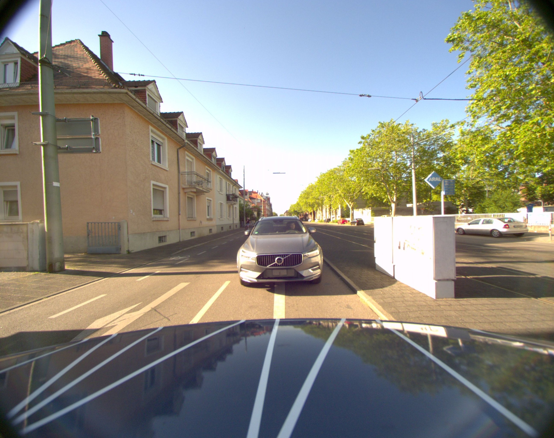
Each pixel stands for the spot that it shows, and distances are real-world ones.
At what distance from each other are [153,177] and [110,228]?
364 centimetres

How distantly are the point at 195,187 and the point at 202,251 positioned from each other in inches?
227

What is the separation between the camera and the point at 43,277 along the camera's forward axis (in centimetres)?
578

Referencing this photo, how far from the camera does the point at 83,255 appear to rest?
9.13 meters

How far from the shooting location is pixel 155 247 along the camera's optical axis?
11.2m

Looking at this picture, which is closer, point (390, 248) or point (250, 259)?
point (250, 259)

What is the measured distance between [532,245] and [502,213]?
1475cm

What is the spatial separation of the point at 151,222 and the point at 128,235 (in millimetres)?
1660

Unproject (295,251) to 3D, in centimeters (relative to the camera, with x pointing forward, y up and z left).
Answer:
(404, -63, -36)

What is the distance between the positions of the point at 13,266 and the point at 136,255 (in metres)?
3.79

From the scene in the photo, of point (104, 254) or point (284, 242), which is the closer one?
point (284, 242)

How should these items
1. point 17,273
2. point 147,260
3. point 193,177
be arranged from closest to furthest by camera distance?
point 17,273 → point 147,260 → point 193,177

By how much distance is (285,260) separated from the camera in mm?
3718

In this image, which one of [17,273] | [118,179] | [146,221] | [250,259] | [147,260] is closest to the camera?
[250,259]

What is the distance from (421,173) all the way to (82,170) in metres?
33.8

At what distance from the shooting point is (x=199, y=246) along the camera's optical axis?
12614 millimetres

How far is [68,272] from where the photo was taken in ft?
21.2

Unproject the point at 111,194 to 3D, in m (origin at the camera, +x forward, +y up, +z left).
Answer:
(9.21, 1.23, 7.89)

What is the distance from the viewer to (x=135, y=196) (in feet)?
32.4

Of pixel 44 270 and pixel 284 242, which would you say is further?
pixel 44 270

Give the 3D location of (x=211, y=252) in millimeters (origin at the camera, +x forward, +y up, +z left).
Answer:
(10501, -1713, 3584)

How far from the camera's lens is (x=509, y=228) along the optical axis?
1318cm

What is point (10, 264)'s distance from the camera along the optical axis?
5801 mm
